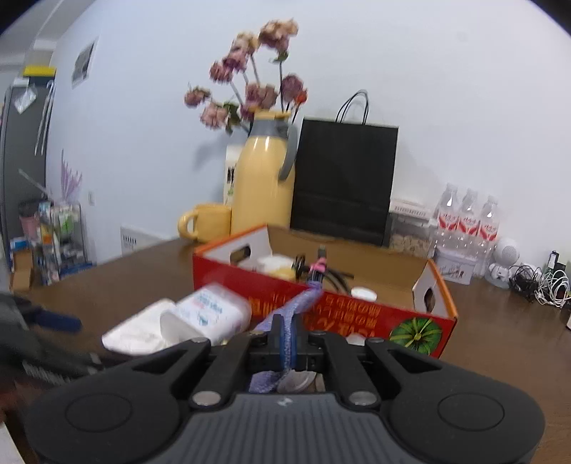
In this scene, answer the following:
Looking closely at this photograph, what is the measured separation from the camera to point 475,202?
22.38 inches

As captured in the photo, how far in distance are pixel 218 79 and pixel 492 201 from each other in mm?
806

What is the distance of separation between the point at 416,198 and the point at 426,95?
301 mm

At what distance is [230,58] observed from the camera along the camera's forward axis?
482 mm

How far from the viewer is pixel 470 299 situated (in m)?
0.45

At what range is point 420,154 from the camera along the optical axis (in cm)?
61.4

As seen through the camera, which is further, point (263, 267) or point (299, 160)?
point (299, 160)

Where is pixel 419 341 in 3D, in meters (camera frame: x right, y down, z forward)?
(0.144, 0.090, 0.250)

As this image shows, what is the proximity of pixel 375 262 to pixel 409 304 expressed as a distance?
103 millimetres

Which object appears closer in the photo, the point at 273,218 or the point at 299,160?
the point at 273,218

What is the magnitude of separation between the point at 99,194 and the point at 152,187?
1.770 feet

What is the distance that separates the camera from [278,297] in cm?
30.0

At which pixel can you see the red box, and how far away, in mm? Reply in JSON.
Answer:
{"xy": [321, 314], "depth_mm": 285}

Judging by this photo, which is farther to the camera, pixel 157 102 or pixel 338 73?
pixel 157 102

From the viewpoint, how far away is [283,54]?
0.45 metres

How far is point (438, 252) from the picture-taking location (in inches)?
21.95

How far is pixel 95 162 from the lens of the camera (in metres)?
1.19

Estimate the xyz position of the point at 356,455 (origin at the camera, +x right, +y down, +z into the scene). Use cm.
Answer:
(1.3, 3.7, 3.8)
